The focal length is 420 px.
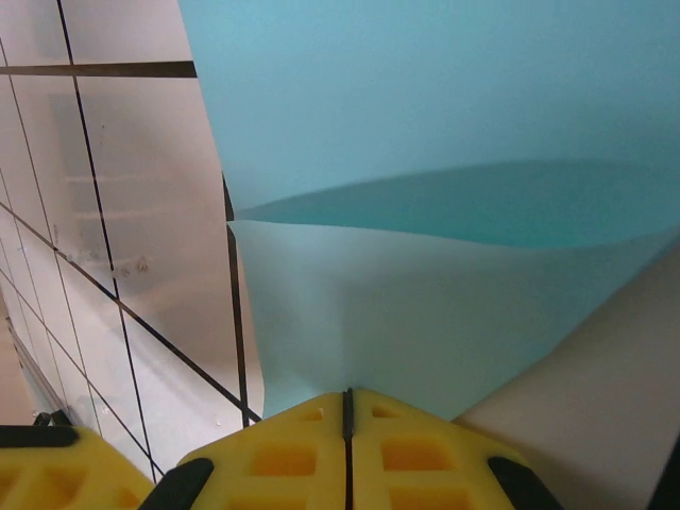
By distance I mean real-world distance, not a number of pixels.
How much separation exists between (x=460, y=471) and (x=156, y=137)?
4.69 inches

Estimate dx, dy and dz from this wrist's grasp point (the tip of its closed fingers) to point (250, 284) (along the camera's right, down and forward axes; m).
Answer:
(-0.026, -0.028, 0.018)

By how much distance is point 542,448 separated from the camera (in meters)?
0.07

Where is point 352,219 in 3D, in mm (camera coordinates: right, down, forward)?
(2, -8, 80)

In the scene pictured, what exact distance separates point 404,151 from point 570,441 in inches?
2.03

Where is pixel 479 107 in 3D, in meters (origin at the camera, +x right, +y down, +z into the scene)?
(0.020, -0.021, 0.058)

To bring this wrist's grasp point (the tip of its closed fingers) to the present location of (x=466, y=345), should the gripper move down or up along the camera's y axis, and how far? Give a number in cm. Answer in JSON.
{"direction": "up", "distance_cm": 2.0}

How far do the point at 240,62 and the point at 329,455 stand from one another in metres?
0.08

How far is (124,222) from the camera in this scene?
0.16 m

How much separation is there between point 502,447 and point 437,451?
0.034ft

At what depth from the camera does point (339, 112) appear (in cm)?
7.6

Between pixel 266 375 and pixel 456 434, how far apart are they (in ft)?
0.20

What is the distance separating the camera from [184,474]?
0.06 m

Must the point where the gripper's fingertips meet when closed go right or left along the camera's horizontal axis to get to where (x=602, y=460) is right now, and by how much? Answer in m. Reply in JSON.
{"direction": "right", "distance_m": 0.036}

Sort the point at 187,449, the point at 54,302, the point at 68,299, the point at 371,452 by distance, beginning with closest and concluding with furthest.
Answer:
the point at 371,452 < the point at 187,449 < the point at 68,299 < the point at 54,302

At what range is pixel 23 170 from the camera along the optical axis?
0.26 m

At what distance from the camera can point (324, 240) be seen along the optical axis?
0.09 meters

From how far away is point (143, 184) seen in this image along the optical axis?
142 mm

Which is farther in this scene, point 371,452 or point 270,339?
point 270,339

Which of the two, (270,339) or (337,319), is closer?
(337,319)

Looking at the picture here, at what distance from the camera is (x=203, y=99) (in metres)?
0.10

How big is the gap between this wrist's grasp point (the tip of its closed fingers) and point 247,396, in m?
0.05

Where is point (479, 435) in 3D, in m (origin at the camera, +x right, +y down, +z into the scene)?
(0.024, 0.030, 0.070)

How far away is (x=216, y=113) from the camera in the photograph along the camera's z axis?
0.10 meters

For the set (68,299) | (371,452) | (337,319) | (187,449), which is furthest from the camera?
(68,299)

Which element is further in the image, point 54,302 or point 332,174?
point 54,302
